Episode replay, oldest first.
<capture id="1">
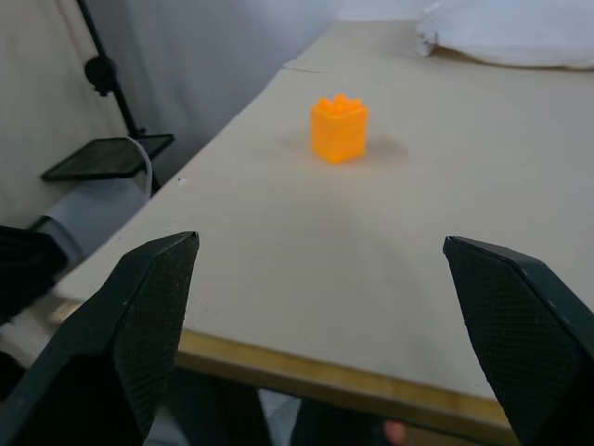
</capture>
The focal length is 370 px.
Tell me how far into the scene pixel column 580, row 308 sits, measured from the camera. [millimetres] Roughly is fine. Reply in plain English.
The camera depth at pixel column 580, row 308 is 64 mm.

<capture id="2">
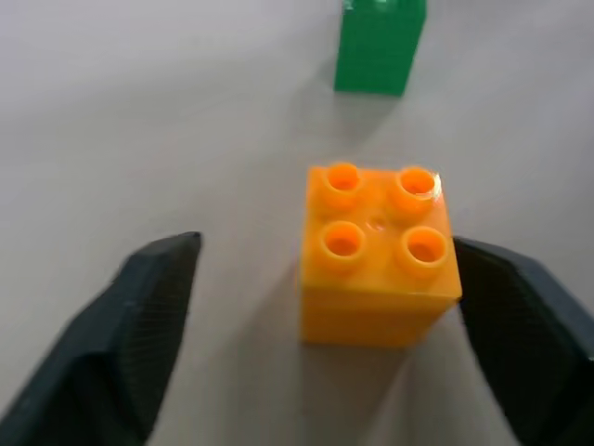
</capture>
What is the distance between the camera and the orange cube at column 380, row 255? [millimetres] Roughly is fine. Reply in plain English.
The depth of the orange cube at column 380, row 255 is 78 mm.

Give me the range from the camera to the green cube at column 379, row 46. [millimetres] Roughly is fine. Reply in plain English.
The green cube at column 379, row 46 appears at a camera distance of 145 mm.

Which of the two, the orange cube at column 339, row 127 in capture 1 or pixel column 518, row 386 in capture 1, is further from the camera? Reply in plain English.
Checking the orange cube at column 339, row 127 in capture 1 against pixel column 518, row 386 in capture 1, the farther from the camera turns out to be the orange cube at column 339, row 127 in capture 1.

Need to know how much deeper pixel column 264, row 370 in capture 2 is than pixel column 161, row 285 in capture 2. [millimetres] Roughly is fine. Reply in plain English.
The camera's distance to pixel column 264, row 370 in capture 2 is greater than its distance to pixel column 161, row 285 in capture 2 by 24 mm.

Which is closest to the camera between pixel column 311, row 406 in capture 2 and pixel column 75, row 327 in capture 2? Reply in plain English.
Of pixel column 75, row 327 in capture 2 and pixel column 311, row 406 in capture 2, the one nearer the lens is pixel column 75, row 327 in capture 2.

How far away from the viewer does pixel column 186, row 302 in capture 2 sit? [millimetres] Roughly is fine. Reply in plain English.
The camera sees pixel column 186, row 302 in capture 2 at a depth of 90 mm.

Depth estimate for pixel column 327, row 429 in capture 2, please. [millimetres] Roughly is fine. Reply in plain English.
The z-distance from the camera to pixel column 327, row 429 in capture 2 is 88 mm.

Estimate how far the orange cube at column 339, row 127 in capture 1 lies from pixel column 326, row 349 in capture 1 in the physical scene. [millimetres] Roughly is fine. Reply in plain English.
A string stretched from pixel column 326, row 349 in capture 1 to the orange cube at column 339, row 127 in capture 1 would measure 180 mm.

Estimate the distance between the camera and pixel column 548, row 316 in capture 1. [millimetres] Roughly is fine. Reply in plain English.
The z-distance from the camera to pixel column 548, row 316 in capture 1 is 63 mm.

